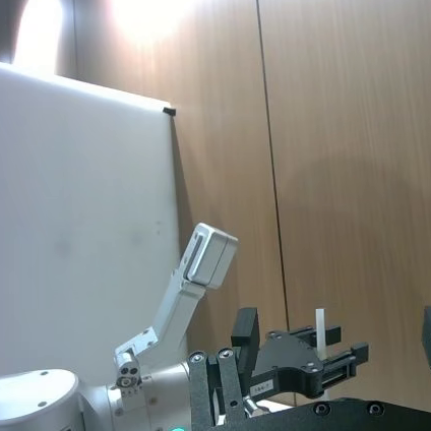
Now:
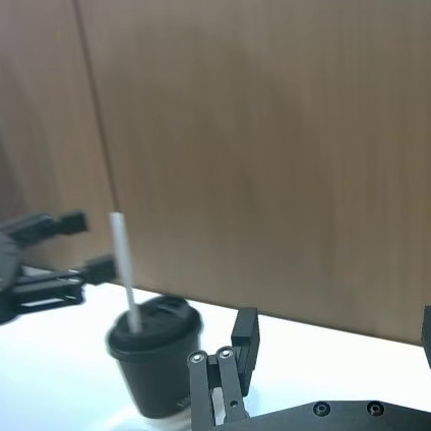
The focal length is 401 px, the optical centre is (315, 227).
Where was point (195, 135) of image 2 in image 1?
[339, 247]
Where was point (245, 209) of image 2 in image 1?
[385, 314]
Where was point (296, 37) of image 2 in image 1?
out of view
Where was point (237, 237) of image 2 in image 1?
[376, 342]
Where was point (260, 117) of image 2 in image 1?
[401, 227]
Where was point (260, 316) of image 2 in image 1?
hidden
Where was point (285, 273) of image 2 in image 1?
[426, 382]
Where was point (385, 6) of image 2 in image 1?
out of view
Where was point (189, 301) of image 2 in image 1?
hidden
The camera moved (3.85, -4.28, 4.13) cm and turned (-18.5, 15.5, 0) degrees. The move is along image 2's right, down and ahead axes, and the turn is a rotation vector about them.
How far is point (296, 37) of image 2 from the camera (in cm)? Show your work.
In image 1: out of view, so can't triangulate
Estimated depth ≈ 46.6 cm
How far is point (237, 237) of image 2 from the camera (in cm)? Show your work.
In image 1: (376, 342)
Lens distortion: small
Corrected for the turn = (376, 342) rotated by (18.5, -15.5, 0) degrees = (266, 209)
Parallax in x = 266 − 237 = 29 px
Pixels from centre = 266 − 315 = -49 px
Depth = (focal length × move right − pixels from centre × move ahead) ÷ parallax = (401 × 3.85 − (-49) × 4.13) ÷ 29 = (1543.85 − (-202.37)) ÷ 29 = 1746.22 ÷ 29 = 60.2 cm
